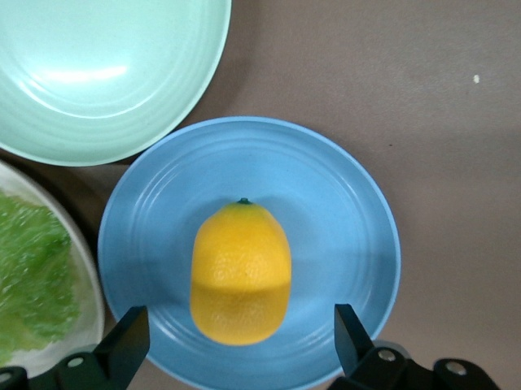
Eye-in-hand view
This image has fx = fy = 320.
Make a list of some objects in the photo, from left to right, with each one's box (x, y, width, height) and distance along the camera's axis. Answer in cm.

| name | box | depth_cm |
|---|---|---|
| light green plate | [0, 0, 231, 166] | 20.0 |
| white bowl | [0, 162, 105, 215] | 23.0 |
| green lettuce | [0, 192, 80, 173] | 22.8 |
| blue plate | [99, 117, 302, 273] | 20.9 |
| yellow lemon | [190, 198, 101, 147] | 16.9 |

